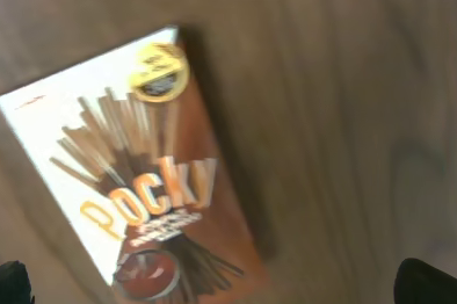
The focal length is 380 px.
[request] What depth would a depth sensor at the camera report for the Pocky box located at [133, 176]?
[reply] 0.169 metres
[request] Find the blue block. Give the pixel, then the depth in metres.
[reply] No blue block in view, so I can't say.
